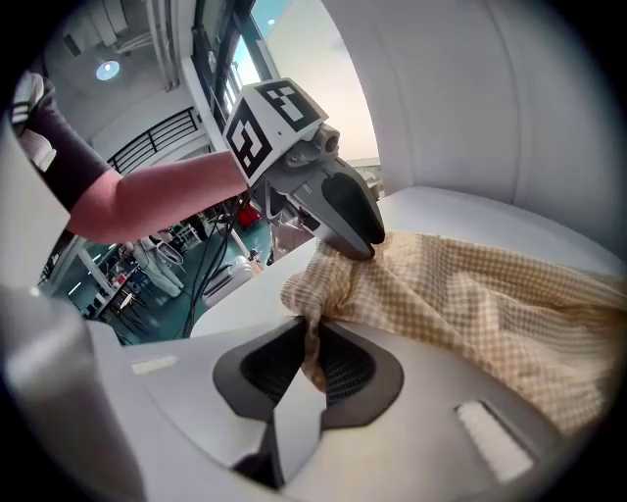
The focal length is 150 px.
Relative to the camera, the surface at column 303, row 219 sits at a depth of 14.5 centimetres.
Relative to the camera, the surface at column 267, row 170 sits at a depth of 11.5 centimetres.
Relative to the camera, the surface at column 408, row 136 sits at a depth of 28.5 centimetres.
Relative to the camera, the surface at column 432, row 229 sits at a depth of 19.5 centimetres.
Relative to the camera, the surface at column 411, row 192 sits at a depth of 32.2 centimetres.
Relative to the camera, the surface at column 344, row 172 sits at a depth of 15.6 centimetres.
